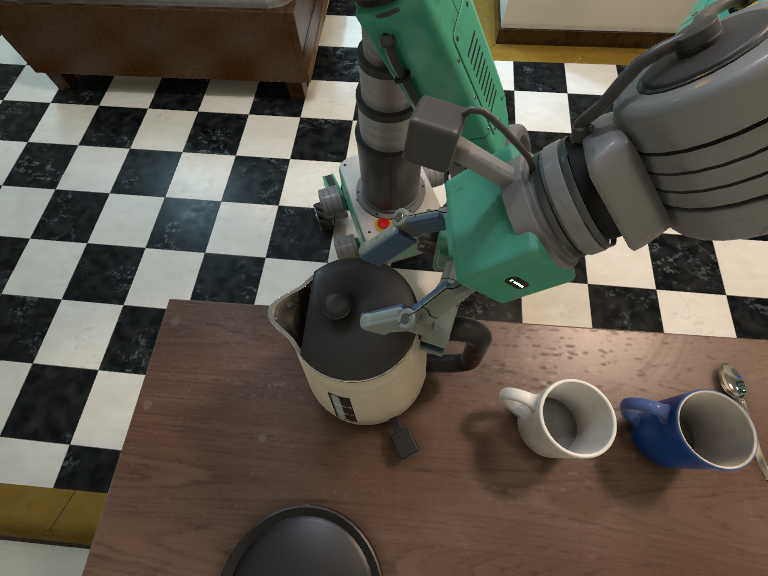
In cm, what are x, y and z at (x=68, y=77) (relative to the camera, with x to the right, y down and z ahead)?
(-146.5, -97.7, 188.8)

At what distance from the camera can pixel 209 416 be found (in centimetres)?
53.0

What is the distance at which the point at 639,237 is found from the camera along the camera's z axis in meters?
0.194

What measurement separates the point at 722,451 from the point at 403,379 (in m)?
0.368

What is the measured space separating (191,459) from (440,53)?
0.523 meters

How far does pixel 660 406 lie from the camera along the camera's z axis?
439 millimetres

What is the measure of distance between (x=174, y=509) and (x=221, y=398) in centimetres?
13.5

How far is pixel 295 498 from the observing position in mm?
489

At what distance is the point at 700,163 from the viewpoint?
16.1 centimetres

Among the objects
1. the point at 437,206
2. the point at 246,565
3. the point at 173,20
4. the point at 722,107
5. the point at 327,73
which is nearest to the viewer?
the point at 722,107

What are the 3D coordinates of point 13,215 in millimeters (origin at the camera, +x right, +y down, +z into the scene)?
(-1495, -292, 1640)

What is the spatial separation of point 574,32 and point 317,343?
2193 millimetres

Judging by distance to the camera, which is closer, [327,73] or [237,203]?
[237,203]

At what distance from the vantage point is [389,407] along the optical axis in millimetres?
451

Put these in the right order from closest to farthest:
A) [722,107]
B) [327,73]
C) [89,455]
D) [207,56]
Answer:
[722,107] → [89,455] → [207,56] → [327,73]

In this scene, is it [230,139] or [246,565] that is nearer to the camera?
[246,565]

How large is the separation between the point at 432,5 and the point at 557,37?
208.7cm

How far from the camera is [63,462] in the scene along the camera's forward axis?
1.260m

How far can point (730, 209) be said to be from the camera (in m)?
0.167

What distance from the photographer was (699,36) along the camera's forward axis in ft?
0.509

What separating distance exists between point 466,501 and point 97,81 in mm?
2411

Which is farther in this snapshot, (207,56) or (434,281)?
(207,56)

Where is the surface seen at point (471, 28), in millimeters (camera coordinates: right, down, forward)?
(68, -203, 318)
